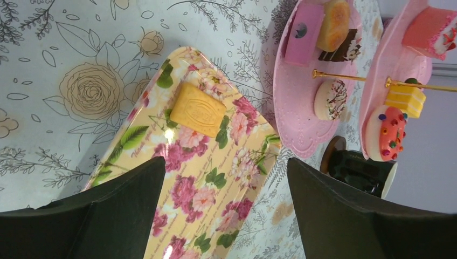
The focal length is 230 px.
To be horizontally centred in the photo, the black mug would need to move left.
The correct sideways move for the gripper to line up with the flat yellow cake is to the left.
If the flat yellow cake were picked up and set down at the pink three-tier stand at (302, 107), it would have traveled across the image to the right.
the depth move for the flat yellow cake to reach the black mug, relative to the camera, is farther
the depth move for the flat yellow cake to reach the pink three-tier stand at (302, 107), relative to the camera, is farther
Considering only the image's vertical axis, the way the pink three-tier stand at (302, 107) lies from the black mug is up.
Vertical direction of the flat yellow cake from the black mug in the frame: up
